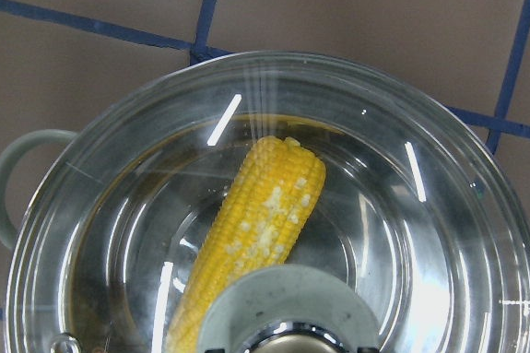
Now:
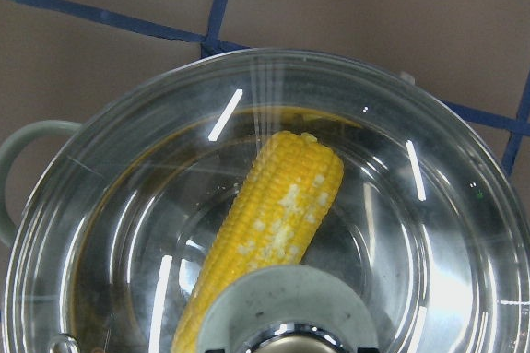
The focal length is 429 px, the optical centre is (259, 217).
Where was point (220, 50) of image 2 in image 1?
[209, 56]
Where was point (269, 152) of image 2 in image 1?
[254, 156]
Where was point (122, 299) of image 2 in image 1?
[119, 298]
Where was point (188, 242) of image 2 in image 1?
[182, 242]
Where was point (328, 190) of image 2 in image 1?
[310, 191]
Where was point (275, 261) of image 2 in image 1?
[260, 260]
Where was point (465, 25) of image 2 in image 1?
[444, 28]
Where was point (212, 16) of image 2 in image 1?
[200, 23]
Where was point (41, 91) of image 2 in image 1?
[38, 99]
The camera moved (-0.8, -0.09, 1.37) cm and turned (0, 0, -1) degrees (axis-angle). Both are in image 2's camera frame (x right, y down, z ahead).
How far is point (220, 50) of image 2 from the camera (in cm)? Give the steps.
Match in image 1: (209, 56)
Lens distortion: small
With the camera's turn undone = (209, 56) rotated by (0, 0, 1) degrees = (212, 55)
Parallax in x = 212 - 220 = -8 px, too small to triangulate
Depth by eye ≈ 31.5 cm
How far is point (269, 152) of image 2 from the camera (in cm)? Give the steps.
Match in image 1: (254, 156)
Lens distortion: small
With the camera's turn undone = (254, 156) rotated by (0, 0, 1) degrees = (255, 156)
Parallax in x = 255 - 269 = -14 px
Pixels from centre = 255 - 259 = -4 px
Depth = (focal length × move right - pixels from centre × move ahead) / parallax = (429 × (-0.8) - (-4) × 1.37) / (-14) = (-343.2 - (-5.48)) / (-14) = -337.72 / (-14) = 24.1 cm
